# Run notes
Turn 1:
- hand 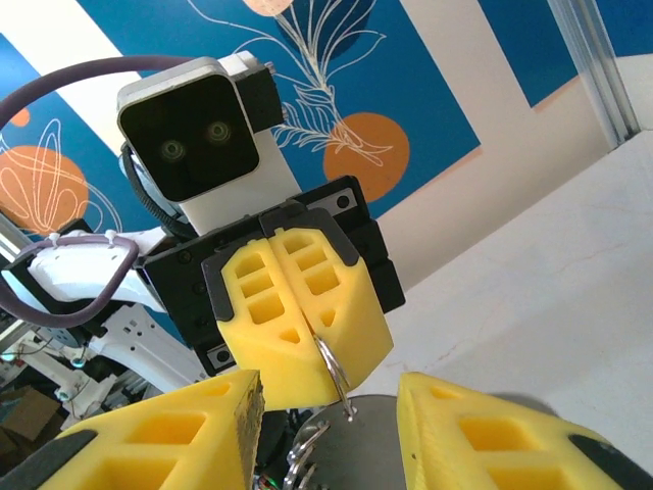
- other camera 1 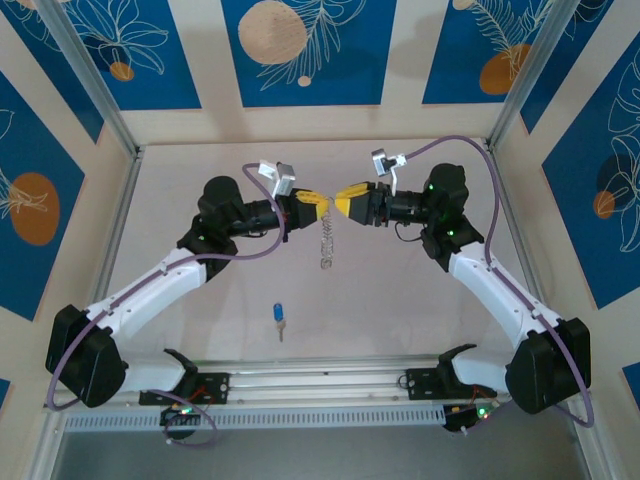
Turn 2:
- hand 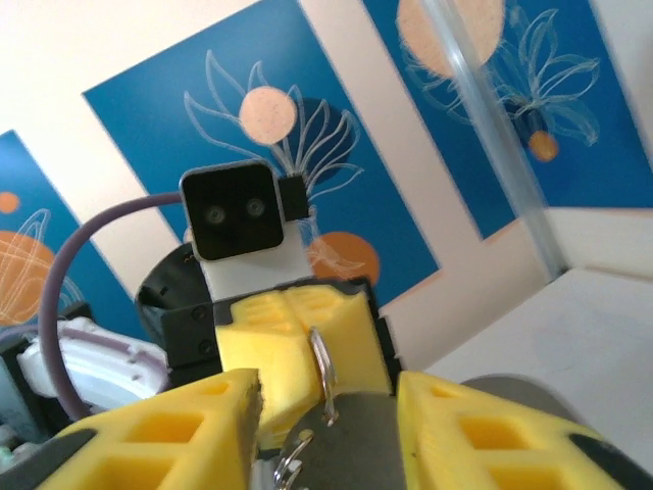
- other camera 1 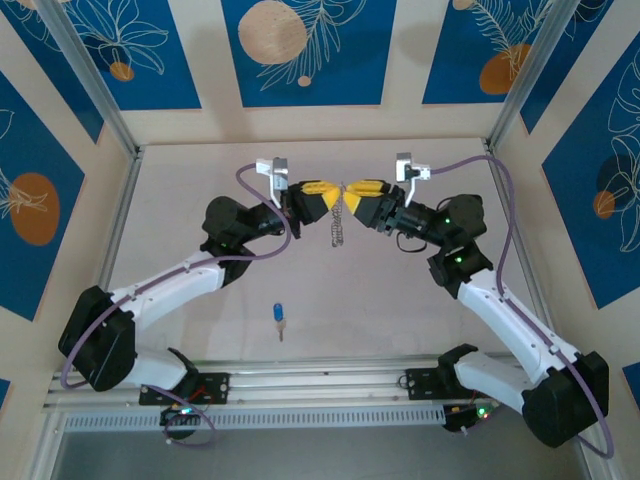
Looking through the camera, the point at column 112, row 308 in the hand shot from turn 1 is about eighteen inches away.
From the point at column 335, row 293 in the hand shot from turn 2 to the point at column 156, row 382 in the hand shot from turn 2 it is nine inches.
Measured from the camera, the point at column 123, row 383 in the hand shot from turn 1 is fifty inches away.
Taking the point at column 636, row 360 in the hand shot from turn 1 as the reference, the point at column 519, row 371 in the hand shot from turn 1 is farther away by three inches.
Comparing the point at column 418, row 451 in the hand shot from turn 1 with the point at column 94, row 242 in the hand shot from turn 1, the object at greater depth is the point at column 94, row 242 in the hand shot from turn 1.
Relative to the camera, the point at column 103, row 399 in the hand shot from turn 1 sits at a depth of forty-nine inches.
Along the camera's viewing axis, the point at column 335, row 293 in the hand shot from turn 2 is six inches out.
